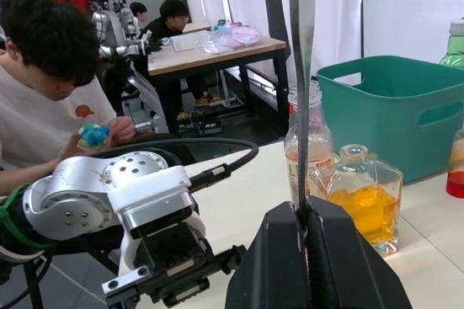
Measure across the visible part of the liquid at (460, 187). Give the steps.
Physical size: about 3.6 cm
Edge pixels: (459, 197), (463, 172)
Apparent size = sqrt((463 - 459)^2 + (197 - 172)^2) = 25 px
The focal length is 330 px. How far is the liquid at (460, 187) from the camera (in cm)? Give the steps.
Depth = focal length * physical size / apparent size = 330 * 3.6 / 25 = 47.5 cm
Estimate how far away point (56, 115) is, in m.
0.988
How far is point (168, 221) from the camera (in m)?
0.227
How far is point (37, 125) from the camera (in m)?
0.949
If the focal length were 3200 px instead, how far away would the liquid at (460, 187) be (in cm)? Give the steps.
Depth = focal length * physical size / apparent size = 3200 * 3.6 / 25 = 460.8 cm
